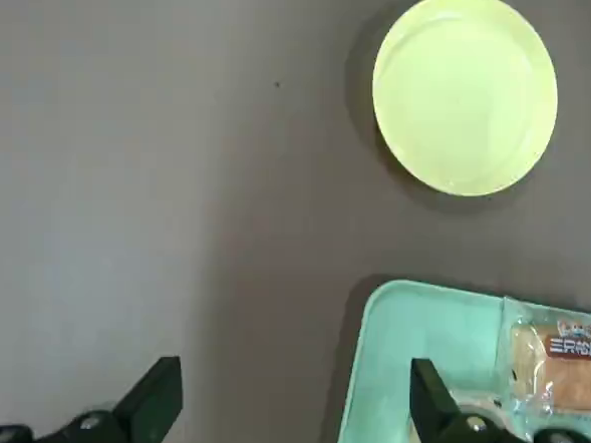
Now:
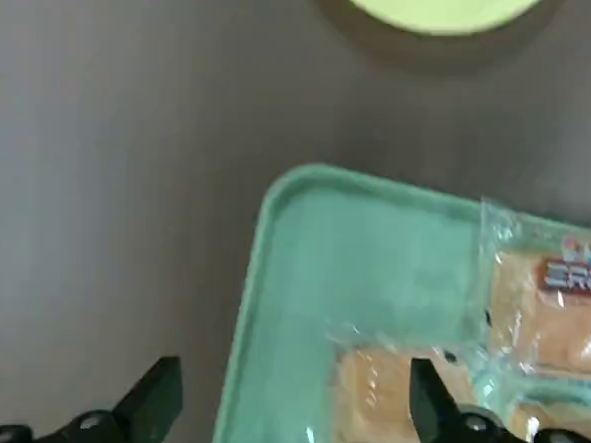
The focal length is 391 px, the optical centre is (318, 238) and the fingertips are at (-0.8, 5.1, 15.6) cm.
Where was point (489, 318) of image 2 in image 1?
[515, 375]
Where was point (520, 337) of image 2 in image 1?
[537, 387]
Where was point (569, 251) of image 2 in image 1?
[562, 329]
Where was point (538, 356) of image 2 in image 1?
[550, 400]
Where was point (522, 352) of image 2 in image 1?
[540, 397]
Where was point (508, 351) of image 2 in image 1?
[530, 397]
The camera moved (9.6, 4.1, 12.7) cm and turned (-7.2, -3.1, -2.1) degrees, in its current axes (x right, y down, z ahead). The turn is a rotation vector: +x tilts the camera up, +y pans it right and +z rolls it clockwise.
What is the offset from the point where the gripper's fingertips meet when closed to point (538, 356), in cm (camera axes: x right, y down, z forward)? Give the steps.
Match in image 1: (550, 400)
Lens distortion: small, but there's too little parallax to triangulate reliably
Depth ≈ 22.8 cm
Right of the camera ≈ 13.0 cm
Down from the camera ≈ 7.0 cm
Offset = (right, down, depth) - fingertips = (13.0, 7.0, 22.8) - (-0.8, 5.1, 15.6) = (13.8, 1.9, 7.2) cm
Between the fingers? no
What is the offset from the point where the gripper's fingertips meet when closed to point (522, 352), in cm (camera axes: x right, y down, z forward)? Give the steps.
Match in image 1: (540, 397)
Lens distortion: small, but there's too little parallax to triangulate reliably
Depth ≈ 22.9 cm
Right of the camera ≈ 12.1 cm
Down from the camera ≈ 6.8 cm
Offset = (right, down, depth) - fingertips = (12.1, 6.8, 22.9) - (-0.8, 5.1, 15.6) = (12.9, 1.7, 7.3) cm
Between the fingers? no
